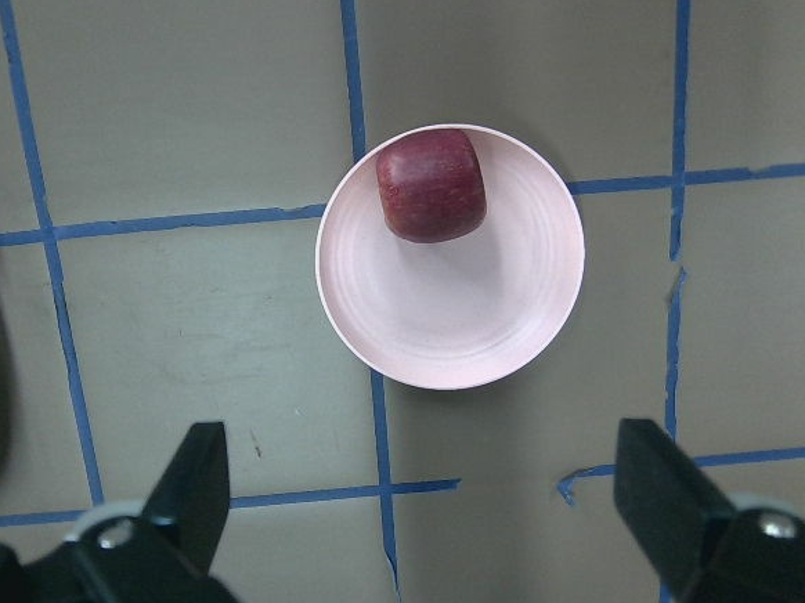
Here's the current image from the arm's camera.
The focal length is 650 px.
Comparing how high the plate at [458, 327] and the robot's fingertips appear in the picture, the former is higher.
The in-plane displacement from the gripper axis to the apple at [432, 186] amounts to 1.9 cm to the right and 4.6 cm up.
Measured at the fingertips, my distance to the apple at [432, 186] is 26.4 cm.
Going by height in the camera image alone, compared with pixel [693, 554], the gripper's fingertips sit higher.
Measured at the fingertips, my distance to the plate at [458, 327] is 34.6 cm.
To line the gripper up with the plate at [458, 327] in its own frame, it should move 4.6 cm to the right and 6.7 cm down.
